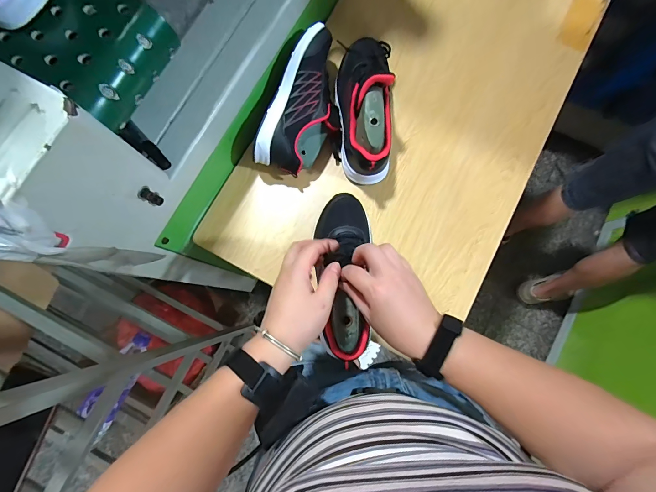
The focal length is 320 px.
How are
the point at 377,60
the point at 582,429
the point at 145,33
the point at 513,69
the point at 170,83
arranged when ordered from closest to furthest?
1. the point at 582,429
2. the point at 145,33
3. the point at 170,83
4. the point at 377,60
5. the point at 513,69

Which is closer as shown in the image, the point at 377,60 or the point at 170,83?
the point at 170,83

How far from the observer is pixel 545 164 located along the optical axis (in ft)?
4.627

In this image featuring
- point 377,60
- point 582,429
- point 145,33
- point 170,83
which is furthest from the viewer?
point 377,60

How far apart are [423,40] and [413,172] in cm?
26.8

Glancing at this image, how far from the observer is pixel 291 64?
513 millimetres

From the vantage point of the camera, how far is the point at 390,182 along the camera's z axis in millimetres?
574

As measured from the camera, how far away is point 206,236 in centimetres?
55.0

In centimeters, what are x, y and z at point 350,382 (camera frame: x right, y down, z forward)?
(3.0, 18.4, 43.3)

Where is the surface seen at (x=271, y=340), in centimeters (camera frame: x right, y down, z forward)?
(-5.8, 9.7, 33.0)

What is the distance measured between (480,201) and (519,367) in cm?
33.5

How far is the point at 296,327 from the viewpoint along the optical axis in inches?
13.20

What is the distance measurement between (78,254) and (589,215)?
1735 mm

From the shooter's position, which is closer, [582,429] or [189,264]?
[582,429]

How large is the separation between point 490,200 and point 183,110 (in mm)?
522

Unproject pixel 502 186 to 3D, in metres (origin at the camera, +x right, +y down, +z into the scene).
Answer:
(0.316, -0.108, 0.583)

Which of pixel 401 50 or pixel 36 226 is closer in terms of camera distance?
pixel 36 226

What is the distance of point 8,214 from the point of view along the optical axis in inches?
10.39

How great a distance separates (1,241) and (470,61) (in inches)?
27.85

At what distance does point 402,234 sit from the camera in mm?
558

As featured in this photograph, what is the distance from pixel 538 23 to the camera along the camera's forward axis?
58.7 centimetres

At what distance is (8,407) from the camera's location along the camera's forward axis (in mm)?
268

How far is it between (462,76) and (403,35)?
141 millimetres
